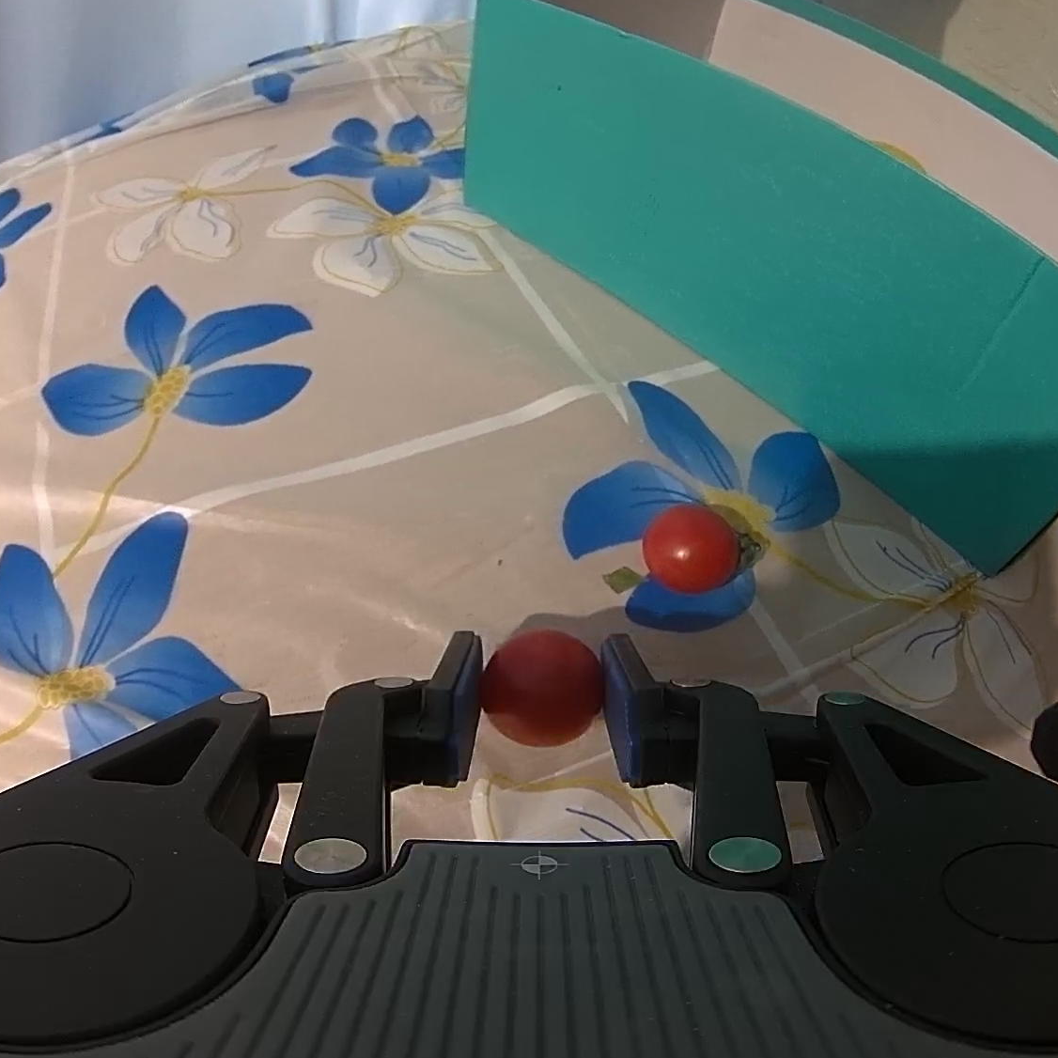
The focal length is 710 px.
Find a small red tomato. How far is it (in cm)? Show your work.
Position in the image: (542, 682)
Edges: (541, 630), (541, 746)
Span in pixels = 746 - 630 = 116 px
Physical span ≈ 2.5 cm
Depth = focal length × physical span / span in pixels = 710 × 2.5 / 116 = 15.3 cm
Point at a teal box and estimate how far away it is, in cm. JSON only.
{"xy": [881, 245], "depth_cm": 18.6}
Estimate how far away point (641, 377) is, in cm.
25.7
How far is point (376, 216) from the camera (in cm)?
30.6
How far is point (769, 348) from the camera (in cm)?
24.3
